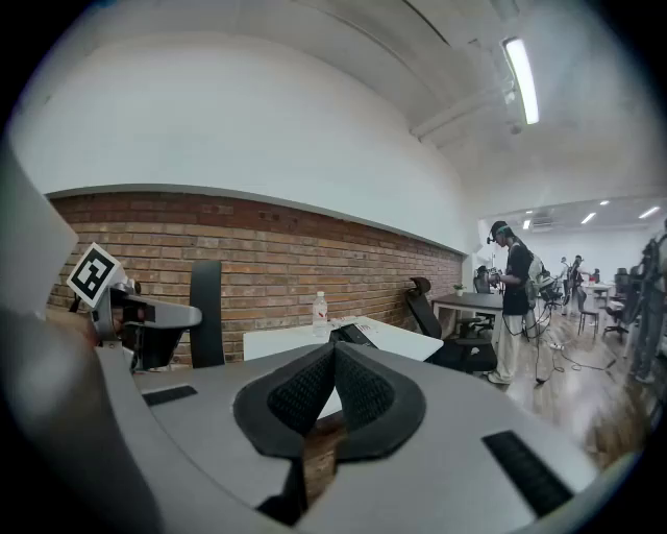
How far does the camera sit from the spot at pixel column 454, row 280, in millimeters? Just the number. 2260
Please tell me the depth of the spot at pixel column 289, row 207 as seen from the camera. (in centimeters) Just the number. 88.3
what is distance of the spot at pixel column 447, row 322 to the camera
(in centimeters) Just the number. 213.8
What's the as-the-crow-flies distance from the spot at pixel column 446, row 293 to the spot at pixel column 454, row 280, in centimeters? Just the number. 43.5
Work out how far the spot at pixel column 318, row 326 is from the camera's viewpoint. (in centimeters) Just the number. 74.1
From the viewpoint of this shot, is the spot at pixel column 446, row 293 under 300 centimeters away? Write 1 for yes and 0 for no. 1
